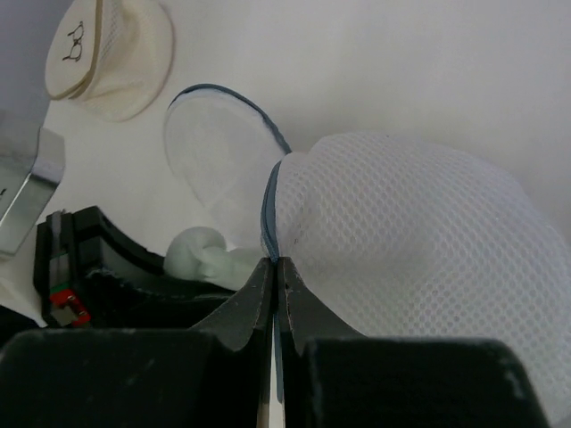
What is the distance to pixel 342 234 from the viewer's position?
0.176 m

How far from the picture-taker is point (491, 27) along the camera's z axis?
268 mm

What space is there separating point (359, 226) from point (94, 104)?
415 millimetres

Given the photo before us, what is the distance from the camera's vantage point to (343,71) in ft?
1.045

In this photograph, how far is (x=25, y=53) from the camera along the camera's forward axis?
54.2 centimetres

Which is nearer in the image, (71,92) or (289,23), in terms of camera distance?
(289,23)

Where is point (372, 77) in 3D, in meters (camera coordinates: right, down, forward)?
(0.077, -0.123, 0.306)

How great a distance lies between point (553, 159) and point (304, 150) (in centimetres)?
19.1

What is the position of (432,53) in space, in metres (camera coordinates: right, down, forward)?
(0.121, -0.135, 0.286)

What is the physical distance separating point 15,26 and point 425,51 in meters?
0.593

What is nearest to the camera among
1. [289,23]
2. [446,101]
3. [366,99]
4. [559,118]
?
[559,118]

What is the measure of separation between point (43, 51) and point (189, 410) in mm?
714

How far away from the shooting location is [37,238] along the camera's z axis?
17.2cm

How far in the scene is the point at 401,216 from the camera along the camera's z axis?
0.179 metres

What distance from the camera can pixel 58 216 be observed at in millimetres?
181

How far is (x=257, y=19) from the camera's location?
368 millimetres

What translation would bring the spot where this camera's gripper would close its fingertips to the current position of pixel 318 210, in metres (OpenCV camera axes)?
(0.020, -0.023, 0.025)

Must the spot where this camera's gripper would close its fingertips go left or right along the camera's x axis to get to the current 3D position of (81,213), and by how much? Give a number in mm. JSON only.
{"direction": "left", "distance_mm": 101}

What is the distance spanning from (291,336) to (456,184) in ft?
0.501

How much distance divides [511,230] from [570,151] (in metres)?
0.115

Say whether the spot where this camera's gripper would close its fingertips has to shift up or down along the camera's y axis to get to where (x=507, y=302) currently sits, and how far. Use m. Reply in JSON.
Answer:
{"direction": "down", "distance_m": 0.023}

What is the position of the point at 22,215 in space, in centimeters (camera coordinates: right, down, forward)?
(-9.8, -0.1, 12.9)

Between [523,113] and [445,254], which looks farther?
[523,113]

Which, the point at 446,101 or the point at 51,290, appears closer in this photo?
the point at 51,290

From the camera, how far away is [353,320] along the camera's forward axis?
0.182 m

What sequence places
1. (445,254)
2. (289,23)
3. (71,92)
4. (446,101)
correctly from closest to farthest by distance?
(445,254) → (446,101) → (289,23) → (71,92)

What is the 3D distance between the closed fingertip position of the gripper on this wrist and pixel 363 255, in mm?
53
